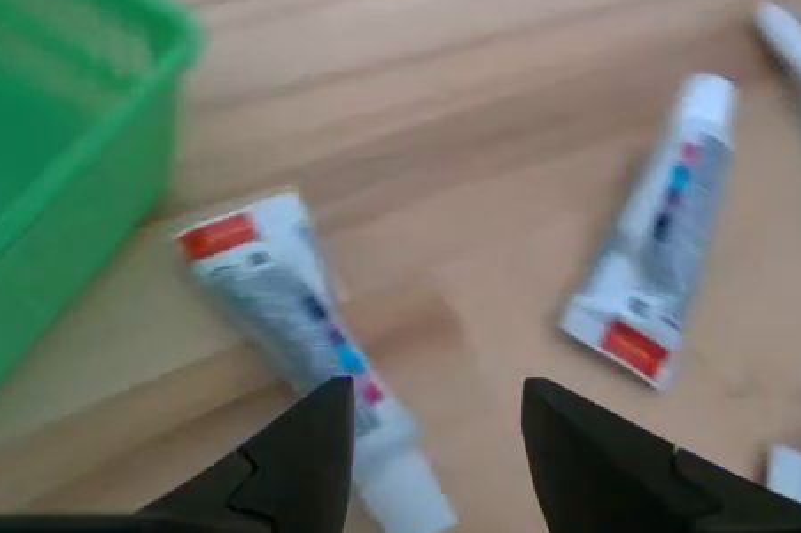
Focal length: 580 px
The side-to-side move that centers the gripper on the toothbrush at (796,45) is 14.2 cm to the right.
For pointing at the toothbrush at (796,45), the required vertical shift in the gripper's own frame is up.
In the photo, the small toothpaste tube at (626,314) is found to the right of the gripper.
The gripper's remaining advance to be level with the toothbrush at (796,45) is 13.7 cm.
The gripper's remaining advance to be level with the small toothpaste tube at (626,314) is 5.9 cm.
